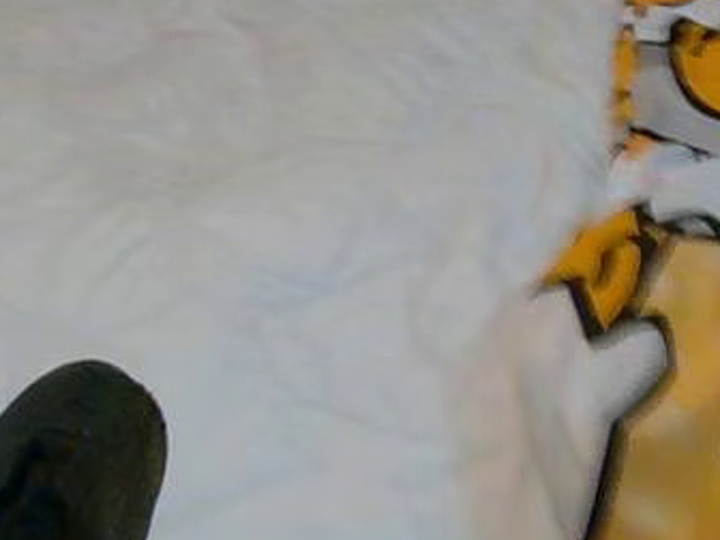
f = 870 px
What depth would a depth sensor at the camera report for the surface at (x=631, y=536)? 8.9 in
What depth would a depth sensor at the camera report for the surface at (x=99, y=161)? 19.6 in
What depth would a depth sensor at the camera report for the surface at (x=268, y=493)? 11.7 in
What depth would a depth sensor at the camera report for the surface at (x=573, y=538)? 9.9 in
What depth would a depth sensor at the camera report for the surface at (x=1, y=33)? 27.1 in
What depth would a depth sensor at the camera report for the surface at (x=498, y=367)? 12.8 in
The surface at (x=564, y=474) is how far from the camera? 10.1 in
